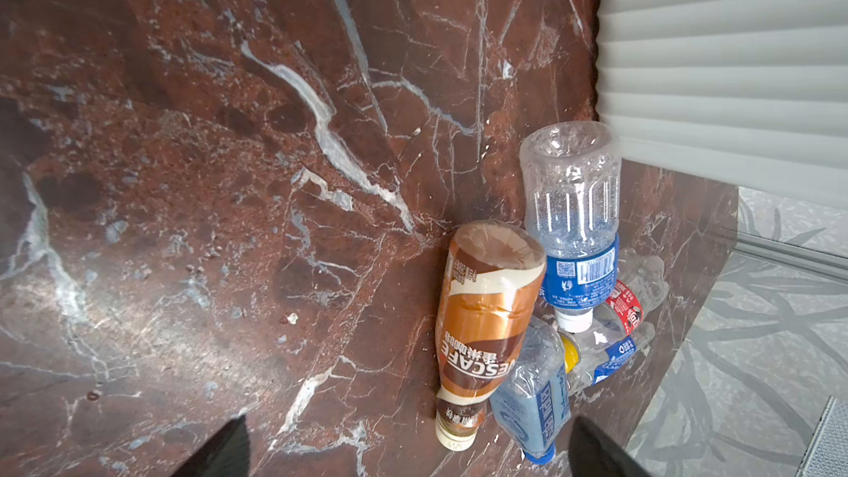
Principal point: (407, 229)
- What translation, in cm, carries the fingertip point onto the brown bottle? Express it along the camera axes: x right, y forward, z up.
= 5.1, 11.0, 3.6
